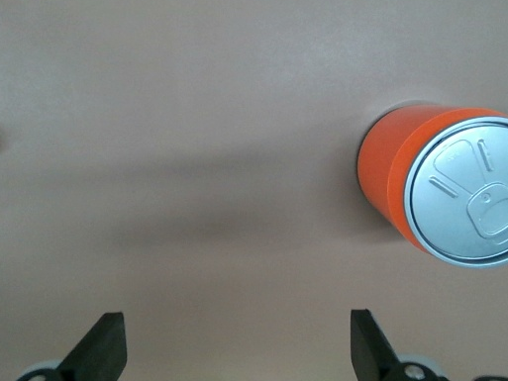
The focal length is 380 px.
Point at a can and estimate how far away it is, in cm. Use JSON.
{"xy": [464, 179], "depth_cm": 40.5}
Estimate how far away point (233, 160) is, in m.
0.604
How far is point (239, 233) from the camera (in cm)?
62.8
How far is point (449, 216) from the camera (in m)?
0.414
